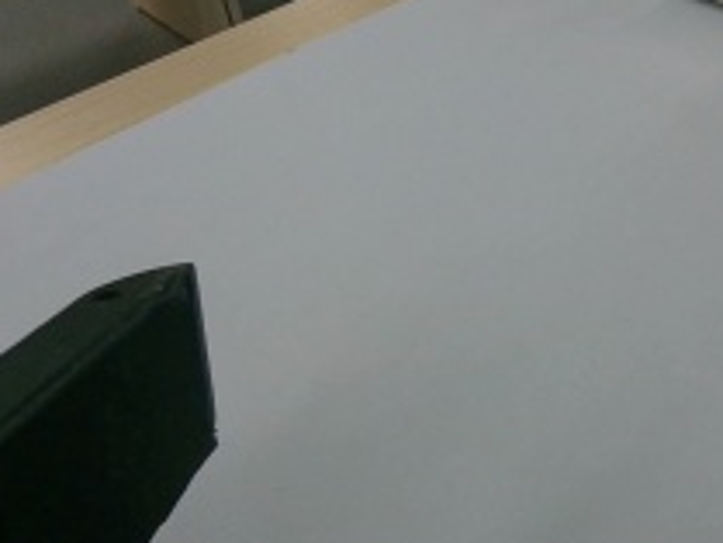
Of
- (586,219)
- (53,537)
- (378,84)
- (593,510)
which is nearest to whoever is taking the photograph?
(53,537)

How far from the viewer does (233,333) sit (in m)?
0.278

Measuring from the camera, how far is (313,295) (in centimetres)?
28.4

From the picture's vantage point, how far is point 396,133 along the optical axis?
35.5cm

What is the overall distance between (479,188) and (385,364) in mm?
99

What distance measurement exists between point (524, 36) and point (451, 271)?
7.44 inches

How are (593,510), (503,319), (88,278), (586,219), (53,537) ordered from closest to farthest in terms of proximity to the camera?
(53,537) → (593,510) → (503,319) → (586,219) → (88,278)

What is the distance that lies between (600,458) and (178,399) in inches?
6.29

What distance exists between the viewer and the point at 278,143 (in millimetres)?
363

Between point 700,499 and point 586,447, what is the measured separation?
0.115 ft

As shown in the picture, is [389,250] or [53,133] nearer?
[389,250]

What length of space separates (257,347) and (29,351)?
0.636 ft

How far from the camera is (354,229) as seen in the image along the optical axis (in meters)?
0.308

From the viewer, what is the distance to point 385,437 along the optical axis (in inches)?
9.20

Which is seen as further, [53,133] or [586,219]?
[53,133]

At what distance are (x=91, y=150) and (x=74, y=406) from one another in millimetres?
332

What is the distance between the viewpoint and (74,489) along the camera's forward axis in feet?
0.239

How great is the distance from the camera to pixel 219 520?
0.224 metres

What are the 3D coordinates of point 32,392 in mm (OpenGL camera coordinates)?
(-27, -10, -70)

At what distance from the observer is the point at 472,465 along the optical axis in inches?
8.71

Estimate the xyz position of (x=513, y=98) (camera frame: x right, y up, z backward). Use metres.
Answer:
(0.076, 0.086, -0.361)

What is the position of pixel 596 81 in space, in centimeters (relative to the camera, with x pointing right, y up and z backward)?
(11.8, 9.6, -36.0)

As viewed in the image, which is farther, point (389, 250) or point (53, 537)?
point (389, 250)
